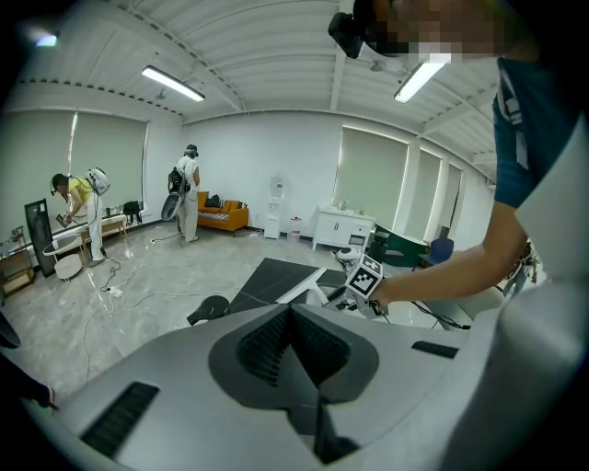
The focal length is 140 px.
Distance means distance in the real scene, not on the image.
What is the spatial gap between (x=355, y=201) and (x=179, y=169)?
354.9cm

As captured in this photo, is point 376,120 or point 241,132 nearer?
point 376,120

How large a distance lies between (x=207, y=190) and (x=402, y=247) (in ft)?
16.257

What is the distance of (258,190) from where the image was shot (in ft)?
10.513

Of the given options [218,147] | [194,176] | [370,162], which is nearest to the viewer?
[194,176]

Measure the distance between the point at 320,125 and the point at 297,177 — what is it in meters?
1.287

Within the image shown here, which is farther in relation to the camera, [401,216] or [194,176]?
[401,216]

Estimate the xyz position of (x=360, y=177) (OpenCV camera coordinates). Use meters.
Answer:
(1.473, -1.310, 2.842)

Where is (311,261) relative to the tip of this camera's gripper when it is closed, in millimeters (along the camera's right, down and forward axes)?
(271, 408, 2222)

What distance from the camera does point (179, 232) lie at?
263.8 cm

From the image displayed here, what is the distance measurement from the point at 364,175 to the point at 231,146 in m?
3.293

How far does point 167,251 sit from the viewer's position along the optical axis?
6.078ft

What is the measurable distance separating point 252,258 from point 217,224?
52.92 inches

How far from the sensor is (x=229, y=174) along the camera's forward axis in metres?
3.177

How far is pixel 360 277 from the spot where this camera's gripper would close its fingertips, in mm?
243

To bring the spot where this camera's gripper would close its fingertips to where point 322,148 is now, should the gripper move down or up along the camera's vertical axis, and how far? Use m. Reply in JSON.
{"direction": "up", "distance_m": 1.944}

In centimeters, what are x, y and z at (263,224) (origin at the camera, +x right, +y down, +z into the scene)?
(-79.4, -27.3, 344.2)

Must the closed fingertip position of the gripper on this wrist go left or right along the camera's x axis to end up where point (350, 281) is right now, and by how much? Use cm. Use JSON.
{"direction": "right", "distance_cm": 12.3}

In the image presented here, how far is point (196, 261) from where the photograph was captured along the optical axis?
178.2 centimetres

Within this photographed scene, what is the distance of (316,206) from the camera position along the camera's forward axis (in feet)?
10.220

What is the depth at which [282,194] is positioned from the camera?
293.0 cm

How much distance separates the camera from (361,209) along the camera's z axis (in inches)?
118.75

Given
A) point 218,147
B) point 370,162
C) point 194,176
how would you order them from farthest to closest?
point 218,147 → point 370,162 → point 194,176

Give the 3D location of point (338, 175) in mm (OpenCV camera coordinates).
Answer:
(964, -1337, 2896)

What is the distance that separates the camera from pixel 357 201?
3.010 meters

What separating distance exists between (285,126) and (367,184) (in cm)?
228.5

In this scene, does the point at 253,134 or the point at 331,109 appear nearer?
the point at 331,109
